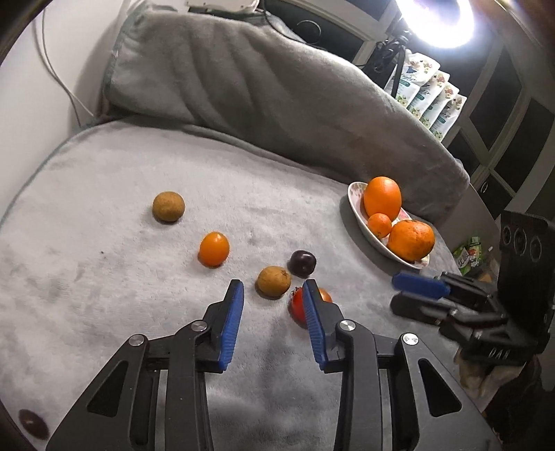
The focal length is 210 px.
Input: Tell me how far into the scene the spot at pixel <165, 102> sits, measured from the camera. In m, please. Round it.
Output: 0.24 m
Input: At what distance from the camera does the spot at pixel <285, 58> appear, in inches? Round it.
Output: 9 in
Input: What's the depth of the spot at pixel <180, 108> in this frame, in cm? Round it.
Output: 26 cm
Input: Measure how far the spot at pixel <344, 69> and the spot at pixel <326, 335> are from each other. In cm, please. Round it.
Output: 34 cm
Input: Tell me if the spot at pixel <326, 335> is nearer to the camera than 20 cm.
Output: Yep
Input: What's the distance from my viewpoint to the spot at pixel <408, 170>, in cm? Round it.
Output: 37 cm
